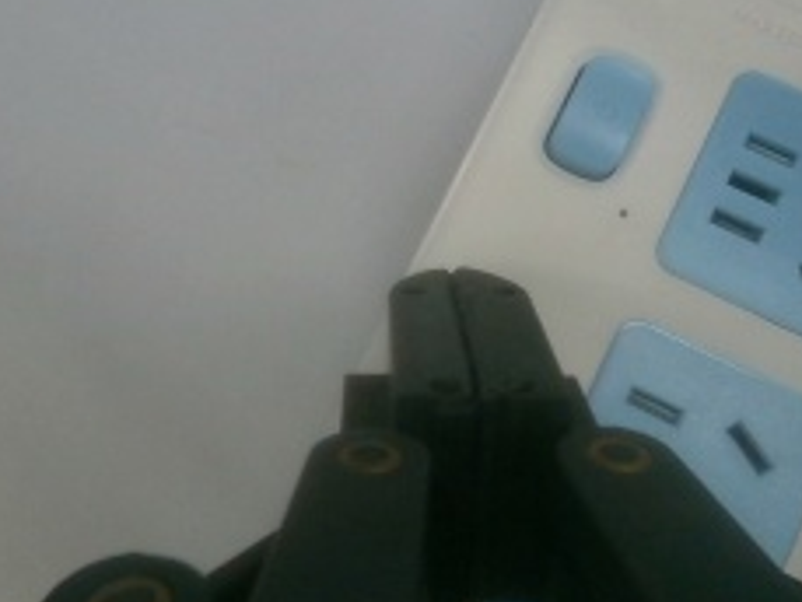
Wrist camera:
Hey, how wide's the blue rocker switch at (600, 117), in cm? Something like 1.2 cm.
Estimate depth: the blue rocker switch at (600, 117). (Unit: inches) Roughly 4.5 in from the viewpoint.
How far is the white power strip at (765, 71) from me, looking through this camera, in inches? It's about 4.5 in away.
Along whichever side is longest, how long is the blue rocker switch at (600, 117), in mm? Roughly 19 mm.
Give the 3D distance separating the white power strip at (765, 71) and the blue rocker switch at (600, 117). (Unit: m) That's roughly 0.026 m.
